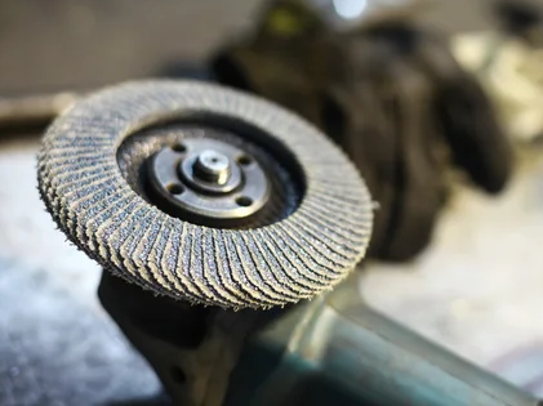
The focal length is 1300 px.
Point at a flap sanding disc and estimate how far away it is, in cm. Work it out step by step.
Position in the image: (196, 242)
Edges: (41, 150), (366, 240)
Size in the image = √((366 - 41)² + (240 - 150)²) = 337 px
Physical size ≈ 12.3 cm
Distance = focal length × physical size / size in the image = 1300 × 12.3 / 337 = 47.4 cm
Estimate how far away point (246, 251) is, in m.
0.460
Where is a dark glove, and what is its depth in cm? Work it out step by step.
Position in the image: (378, 110)
Edges: (259, 22), (494, 192)
Size in the image = √((494 - 259)² + (192 - 22)²) = 290 px
Physical size ≈ 14.9 cm
Distance = focal length × physical size / size in the image = 1300 × 14.9 / 290 = 66.8 cm
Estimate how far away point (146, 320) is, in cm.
49.3
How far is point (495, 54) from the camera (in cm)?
76.8
